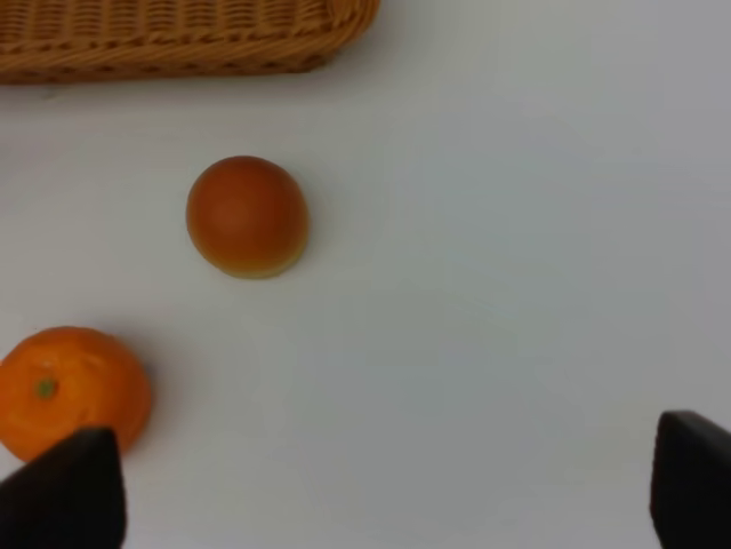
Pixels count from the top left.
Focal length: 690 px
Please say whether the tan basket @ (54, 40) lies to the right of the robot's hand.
no
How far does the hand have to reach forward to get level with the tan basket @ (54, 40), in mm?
Around 290 mm to go.
